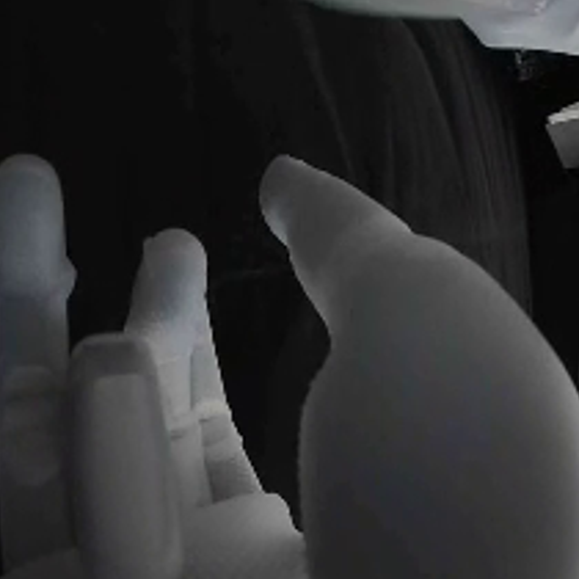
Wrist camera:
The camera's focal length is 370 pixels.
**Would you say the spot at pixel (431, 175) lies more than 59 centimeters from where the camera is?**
yes

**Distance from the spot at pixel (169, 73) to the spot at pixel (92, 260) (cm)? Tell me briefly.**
Close to 24.4 centimeters.

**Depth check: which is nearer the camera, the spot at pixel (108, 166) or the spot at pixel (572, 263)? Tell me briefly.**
That's the spot at pixel (108, 166).

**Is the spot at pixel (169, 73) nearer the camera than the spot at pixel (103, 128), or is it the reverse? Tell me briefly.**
That's the spot at pixel (103, 128).

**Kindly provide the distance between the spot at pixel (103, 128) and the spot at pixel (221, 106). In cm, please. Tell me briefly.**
About 19.2 centimeters apart.

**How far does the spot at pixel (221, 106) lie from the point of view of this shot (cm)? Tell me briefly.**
The spot at pixel (221, 106) sits about 55.0 centimeters away.

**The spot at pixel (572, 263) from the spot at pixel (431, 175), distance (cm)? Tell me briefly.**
It comes to 170.2 centimeters.

